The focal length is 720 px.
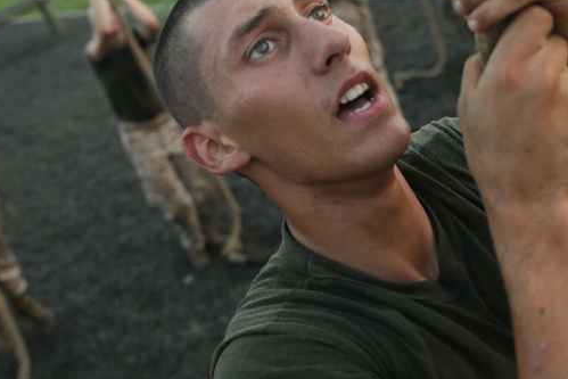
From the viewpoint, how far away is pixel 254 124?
1745 millimetres

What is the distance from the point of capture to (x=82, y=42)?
16.0 m

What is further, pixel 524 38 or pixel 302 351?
pixel 302 351

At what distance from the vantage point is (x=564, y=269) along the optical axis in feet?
3.72

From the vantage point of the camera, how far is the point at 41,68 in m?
15.1

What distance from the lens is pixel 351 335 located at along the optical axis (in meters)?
1.55

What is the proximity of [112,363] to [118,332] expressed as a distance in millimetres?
372

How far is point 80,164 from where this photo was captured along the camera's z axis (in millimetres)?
9665

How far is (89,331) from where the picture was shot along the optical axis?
19.9 ft

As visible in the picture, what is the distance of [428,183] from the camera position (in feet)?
6.21

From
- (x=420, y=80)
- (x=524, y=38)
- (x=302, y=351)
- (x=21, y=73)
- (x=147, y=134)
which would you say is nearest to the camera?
(x=524, y=38)

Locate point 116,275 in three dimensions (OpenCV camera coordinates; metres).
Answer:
(-1.51, 0.78, 6.73)

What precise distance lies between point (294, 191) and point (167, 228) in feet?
18.8

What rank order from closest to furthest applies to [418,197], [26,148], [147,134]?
1. [418,197]
2. [147,134]
3. [26,148]

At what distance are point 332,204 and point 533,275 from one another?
0.67m

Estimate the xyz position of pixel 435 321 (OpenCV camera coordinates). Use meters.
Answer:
(0.34, 0.29, 1.59)

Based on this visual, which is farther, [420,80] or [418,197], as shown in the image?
[420,80]

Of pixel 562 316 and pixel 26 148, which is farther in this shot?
pixel 26 148

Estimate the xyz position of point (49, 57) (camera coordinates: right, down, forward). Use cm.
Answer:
(-503, -286, 1577)

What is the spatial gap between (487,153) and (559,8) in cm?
25

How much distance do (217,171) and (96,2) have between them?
4.53 meters

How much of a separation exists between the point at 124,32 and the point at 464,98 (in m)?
4.88

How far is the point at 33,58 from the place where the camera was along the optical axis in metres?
16.2
